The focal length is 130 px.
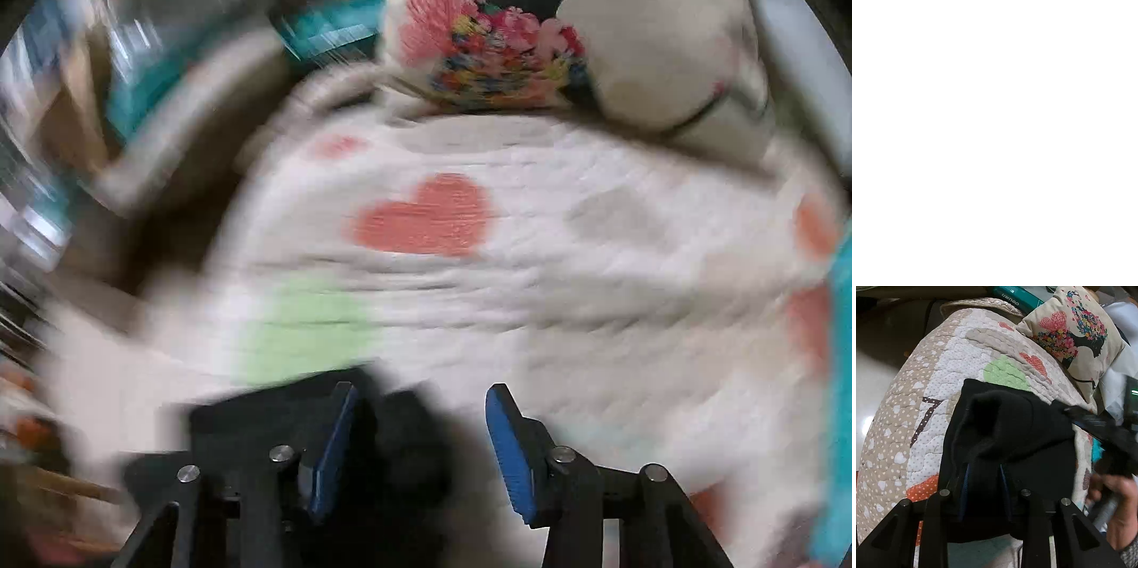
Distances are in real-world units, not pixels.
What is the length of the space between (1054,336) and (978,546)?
0.47 metres

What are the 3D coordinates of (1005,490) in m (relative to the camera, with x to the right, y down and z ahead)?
(0.007, 0.043, 0.083)

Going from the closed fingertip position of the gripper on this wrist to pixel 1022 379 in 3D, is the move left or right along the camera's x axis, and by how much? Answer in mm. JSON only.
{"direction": "right", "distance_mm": 61}

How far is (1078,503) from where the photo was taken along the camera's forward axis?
27.7cm

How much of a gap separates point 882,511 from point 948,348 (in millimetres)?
241

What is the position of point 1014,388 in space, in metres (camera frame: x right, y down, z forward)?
(0.028, -0.062, 0.207)

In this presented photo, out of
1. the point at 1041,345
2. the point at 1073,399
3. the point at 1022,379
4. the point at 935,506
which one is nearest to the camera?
the point at 935,506

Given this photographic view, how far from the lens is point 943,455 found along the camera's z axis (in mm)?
126

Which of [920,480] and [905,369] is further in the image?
[905,369]

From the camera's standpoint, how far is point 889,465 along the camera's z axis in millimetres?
105

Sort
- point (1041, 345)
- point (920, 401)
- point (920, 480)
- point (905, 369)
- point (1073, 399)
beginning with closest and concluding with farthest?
point (920, 480), point (920, 401), point (905, 369), point (1041, 345), point (1073, 399)

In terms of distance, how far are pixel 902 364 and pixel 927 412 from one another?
0.51 m

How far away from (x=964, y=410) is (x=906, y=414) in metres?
0.07

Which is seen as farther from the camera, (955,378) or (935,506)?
(955,378)

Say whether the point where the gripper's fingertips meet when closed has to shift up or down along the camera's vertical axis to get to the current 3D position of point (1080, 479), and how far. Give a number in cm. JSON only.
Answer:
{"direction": "down", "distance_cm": 10.4}

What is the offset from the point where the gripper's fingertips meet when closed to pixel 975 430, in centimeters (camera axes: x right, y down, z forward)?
(-0.9, -3.6, 0.5)

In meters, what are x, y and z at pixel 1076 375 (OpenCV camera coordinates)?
(0.260, -0.168, 0.353)

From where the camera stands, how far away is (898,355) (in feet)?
1.37

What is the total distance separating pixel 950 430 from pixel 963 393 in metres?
0.05

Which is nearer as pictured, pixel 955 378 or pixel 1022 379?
pixel 955 378

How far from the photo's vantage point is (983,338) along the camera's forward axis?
209 mm

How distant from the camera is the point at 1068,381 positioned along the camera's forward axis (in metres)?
0.37

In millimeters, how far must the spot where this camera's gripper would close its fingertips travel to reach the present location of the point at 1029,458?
58

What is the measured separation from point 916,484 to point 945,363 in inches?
6.23

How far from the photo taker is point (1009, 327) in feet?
0.89

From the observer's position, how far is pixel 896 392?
0.14 metres

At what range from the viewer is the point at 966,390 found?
0.16 metres
